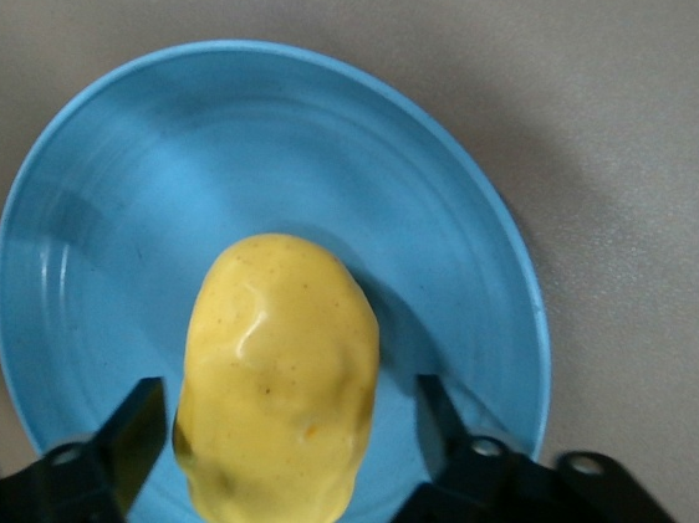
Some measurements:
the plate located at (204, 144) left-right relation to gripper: left
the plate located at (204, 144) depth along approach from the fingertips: 0.2 inches
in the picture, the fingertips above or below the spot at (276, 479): above
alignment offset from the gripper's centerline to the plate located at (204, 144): 1.1 inches to the left, 3.4 inches up
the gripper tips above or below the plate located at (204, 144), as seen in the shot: below
